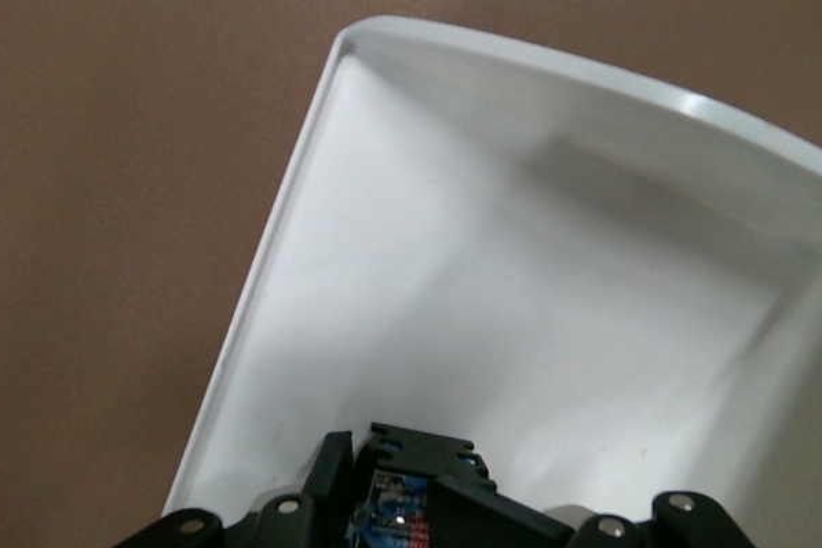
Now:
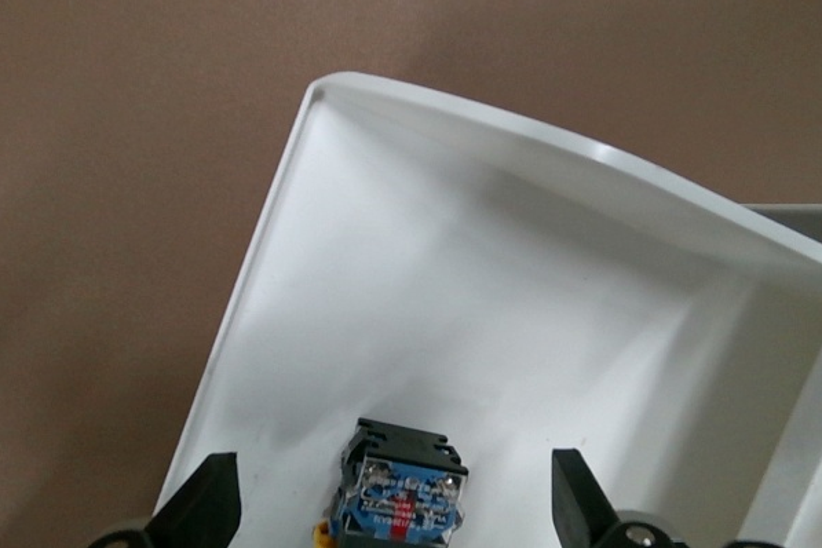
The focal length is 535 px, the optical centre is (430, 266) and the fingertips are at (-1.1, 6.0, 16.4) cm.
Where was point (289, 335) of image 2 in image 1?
[312, 322]
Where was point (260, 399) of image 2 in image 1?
[278, 395]
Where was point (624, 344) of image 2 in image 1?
[693, 345]
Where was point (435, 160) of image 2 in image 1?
[481, 125]
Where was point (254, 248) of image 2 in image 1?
[273, 224]
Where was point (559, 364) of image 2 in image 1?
[618, 365]
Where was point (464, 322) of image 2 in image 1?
[508, 316]
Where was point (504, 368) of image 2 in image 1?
[555, 368]
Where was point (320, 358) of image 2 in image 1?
[346, 351]
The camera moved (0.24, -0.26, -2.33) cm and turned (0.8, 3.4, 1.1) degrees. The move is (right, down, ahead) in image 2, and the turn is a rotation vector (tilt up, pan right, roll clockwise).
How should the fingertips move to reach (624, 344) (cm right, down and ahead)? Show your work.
Same point in image 1: (693, 345)
Lens distortion: small
With the camera's turn undone = (693, 345) rotated by (-0.8, -3.4, -1.1) degrees = (657, 346)
Parallax in x = 657 - 624 = 33 px
Pixels from centre = 657 - 430 = 227 px
Depth = (focal length · move right - pixels from centre · move ahead) / parallax = (535 · 0.24 - 227 · (-2.33)) / 33 = (128.4 - (-528.91)) / 33 = 657.31 / 33 = 19.9 cm
Right of the camera = (x - centre x) · depth / focal length = (624 - 430) · 19.9 / 535 = 7.2 cm
Down from the camera = (y - centre y) · depth / focal length = (344 - 266) · 19.9 / 535 = 2.9 cm
From the fingertips = (right, down, depth) - fingertips = (7.2, 2.9, 19.9) - (-1.1, 6.0, 16.4) = (8.3, -3.1, 3.5) cm
Between the fingers? no
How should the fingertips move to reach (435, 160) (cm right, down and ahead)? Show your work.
Same point in image 1: (481, 125)
Lens distortion: small
With the camera's turn undone = (481, 125) rotated by (-0.8, -3.4, -1.1) degrees = (446, 133)
Parallax in y = 133 - 160 = -27 px
Pixels from centre = 133 - 266 = -133 px
Depth = (focal length · move down - pixels from centre · move ahead) / parallax = (535 · (-0.26) - (-133) · (-2.33)) / (-27) = (-139.1 - 309.89) / (-27) = -448.99 / (-27) = 16.6 cm
Right of the camera = (x - centre x) · depth / focal length = (435 - 430) · 16.6 / 535 = 0.2 cm
Down from the camera = (y - centre y) · depth / focal length = (160 - 266) · 16.6 / 535 = -3.3 cm
From the fingertips = (right, down, depth) - fingertips = (0.2, -3.3, 16.6) - (-1.1, 6.0, 16.4) = (1.3, -9.3, 0.2) cm
Between the fingers? no
